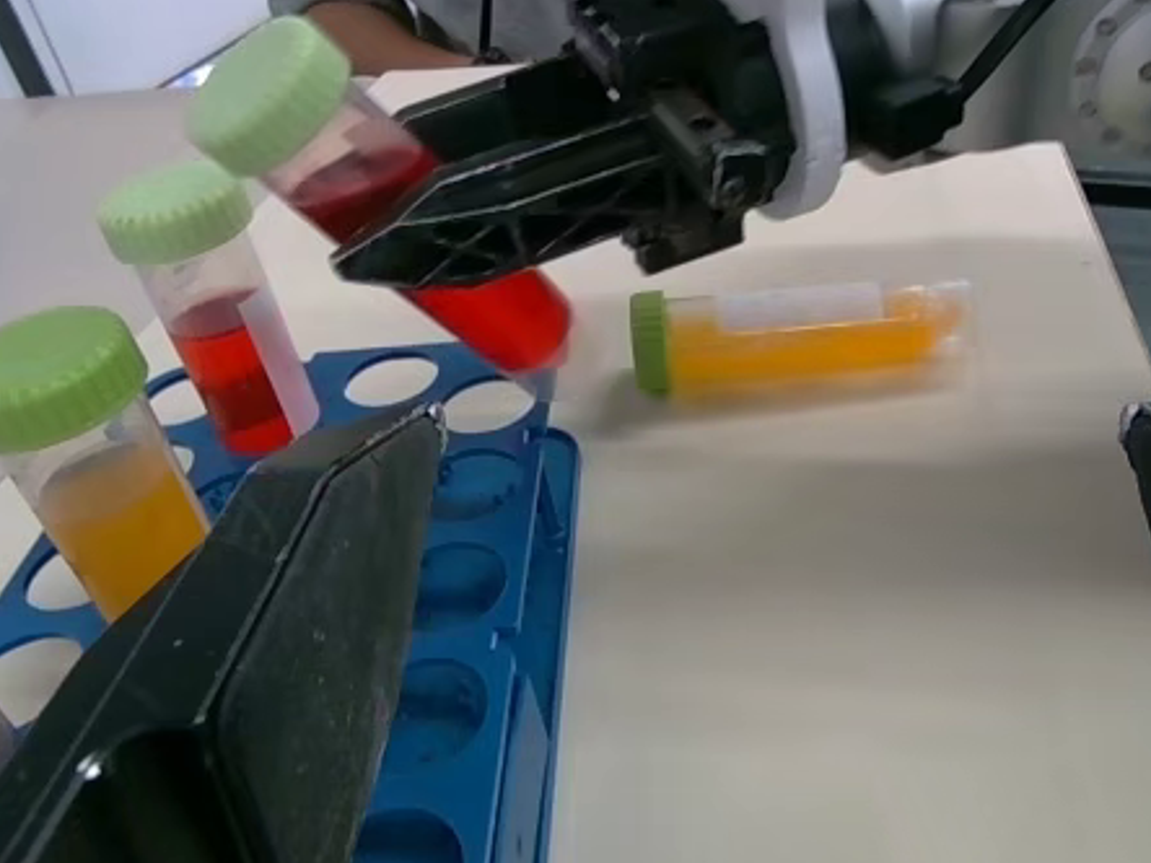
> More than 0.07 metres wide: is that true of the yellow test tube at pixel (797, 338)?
Nope
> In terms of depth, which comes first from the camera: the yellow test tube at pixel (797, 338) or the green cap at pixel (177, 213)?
The green cap.
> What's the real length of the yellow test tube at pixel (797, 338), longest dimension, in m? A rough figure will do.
Around 0.11 metres, longest side.
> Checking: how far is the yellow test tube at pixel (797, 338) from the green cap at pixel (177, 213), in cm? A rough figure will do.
Roughly 19 centimetres in a straight line.
